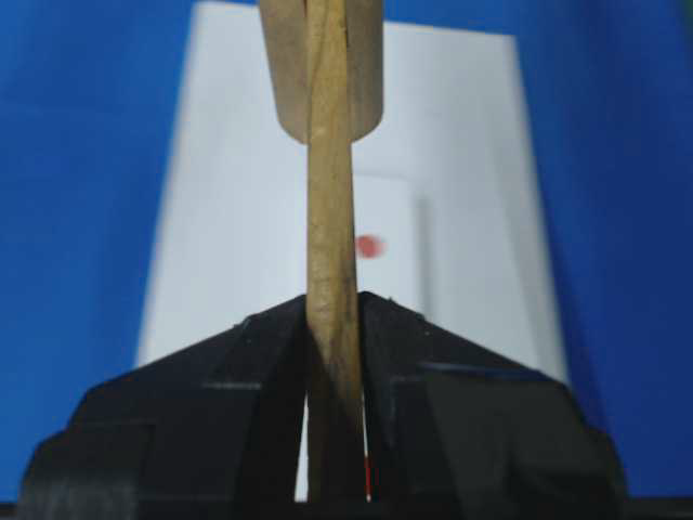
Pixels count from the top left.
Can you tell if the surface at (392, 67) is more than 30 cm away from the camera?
yes

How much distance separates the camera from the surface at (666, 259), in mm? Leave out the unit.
395

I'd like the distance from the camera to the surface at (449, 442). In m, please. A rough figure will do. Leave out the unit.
0.07

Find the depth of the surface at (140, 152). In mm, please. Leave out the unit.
398

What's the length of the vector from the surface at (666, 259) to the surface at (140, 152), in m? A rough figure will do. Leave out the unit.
0.30

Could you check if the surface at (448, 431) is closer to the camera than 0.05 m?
no

